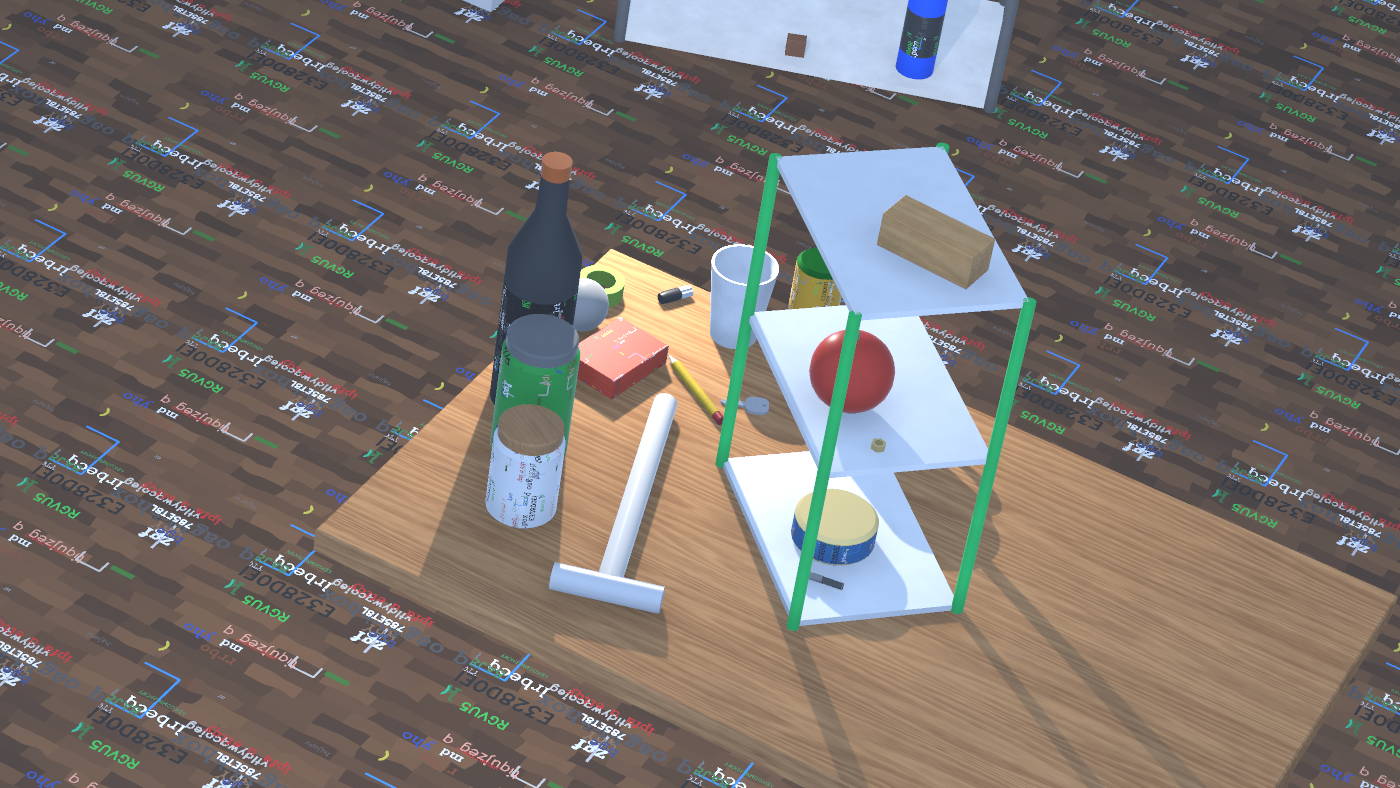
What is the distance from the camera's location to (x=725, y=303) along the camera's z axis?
13.012 ft

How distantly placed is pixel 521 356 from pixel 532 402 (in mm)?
53

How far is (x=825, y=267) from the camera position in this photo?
3916 millimetres

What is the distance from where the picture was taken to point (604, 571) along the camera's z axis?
366.7 cm

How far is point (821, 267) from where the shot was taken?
391.5cm

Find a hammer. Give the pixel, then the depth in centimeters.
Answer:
(625,527), 372.0 centimeters

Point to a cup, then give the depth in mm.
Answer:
(733,291), 3950 mm

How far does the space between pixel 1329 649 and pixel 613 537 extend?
0.725 meters

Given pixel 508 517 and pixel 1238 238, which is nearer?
pixel 508 517

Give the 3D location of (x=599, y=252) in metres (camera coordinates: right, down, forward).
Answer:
(-0.145, -0.205, 5.441)

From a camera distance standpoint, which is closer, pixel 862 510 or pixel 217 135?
pixel 862 510

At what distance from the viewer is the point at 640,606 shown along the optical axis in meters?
3.654

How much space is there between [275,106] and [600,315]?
1764mm

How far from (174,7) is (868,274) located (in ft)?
8.333

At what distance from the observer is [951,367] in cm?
533.9

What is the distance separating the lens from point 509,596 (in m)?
3.656

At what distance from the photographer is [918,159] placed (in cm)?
364.3

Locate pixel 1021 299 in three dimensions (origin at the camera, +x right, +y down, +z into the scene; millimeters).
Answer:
(298, -88, 3488)
